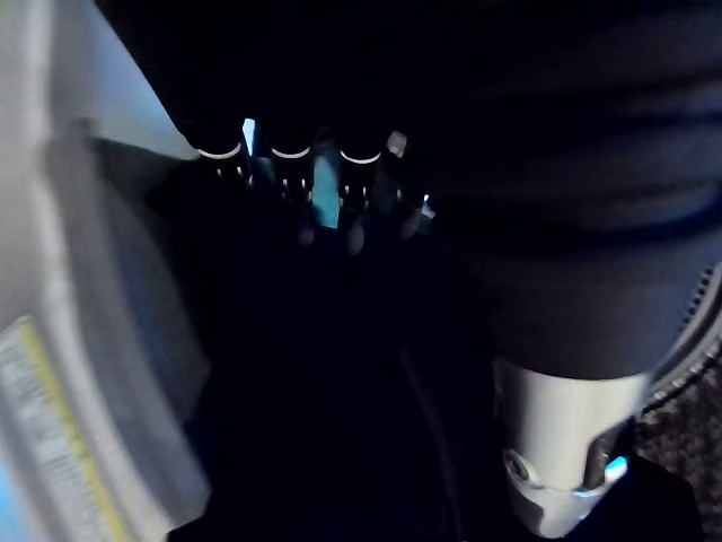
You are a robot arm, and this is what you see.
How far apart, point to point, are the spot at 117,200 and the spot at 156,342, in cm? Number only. 4.7
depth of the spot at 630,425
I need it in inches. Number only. 3.1
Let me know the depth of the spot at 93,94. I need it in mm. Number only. 99
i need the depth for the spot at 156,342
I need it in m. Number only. 0.113
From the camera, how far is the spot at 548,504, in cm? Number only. 8.5
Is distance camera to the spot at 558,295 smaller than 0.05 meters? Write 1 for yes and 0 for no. 0
